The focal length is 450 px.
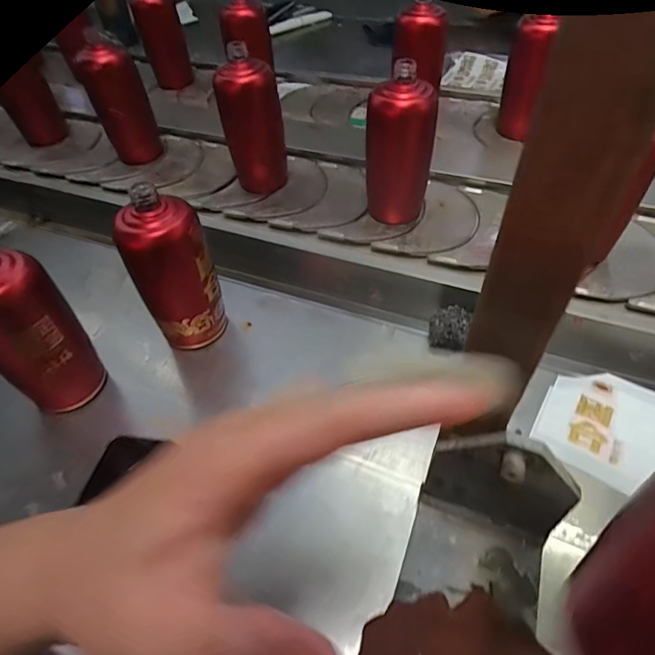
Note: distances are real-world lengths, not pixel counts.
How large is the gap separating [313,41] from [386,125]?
2.532 feet

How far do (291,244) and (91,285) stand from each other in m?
0.268

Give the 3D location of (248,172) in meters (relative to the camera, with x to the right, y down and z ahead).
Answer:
(-0.114, -0.223, 0.648)

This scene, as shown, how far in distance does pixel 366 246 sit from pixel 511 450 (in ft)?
1.167

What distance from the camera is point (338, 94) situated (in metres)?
0.882

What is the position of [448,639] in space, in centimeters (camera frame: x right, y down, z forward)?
(8.2, 21.1, 30.3)

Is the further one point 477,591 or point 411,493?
point 411,493

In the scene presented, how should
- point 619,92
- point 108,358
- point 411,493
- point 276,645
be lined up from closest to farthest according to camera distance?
point 276,645 < point 619,92 < point 411,493 < point 108,358

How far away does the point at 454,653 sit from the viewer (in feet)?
0.971

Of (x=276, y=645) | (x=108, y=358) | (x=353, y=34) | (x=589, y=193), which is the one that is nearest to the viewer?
(x=276, y=645)

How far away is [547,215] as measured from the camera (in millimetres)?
186

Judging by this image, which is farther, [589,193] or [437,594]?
[437,594]

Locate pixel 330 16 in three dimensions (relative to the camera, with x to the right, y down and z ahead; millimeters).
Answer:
(9, -863, 1244)

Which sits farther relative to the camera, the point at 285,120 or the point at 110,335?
the point at 285,120

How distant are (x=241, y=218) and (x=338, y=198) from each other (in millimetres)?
143

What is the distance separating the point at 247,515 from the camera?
136 mm

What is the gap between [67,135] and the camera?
865 mm

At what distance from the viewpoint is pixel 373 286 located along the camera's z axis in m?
0.579

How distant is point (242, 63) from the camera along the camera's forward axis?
58.3 cm

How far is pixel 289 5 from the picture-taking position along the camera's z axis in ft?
3.959

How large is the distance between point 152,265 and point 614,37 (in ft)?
1.337

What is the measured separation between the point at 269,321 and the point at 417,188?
26.4 centimetres

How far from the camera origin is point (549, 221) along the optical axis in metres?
0.188
